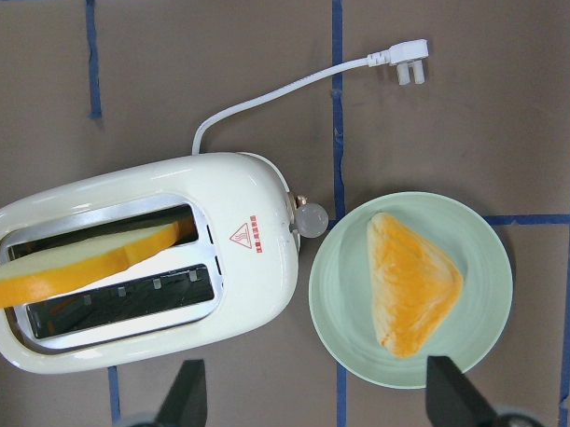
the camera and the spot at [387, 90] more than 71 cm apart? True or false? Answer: false
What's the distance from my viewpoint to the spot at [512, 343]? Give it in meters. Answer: It's roughly 0.452 m from the lens.
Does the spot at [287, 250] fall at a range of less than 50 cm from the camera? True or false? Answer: true
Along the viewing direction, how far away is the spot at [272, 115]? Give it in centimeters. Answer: Maybe 43.3 cm.
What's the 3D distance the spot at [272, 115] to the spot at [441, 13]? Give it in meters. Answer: My estimate is 0.189 m.
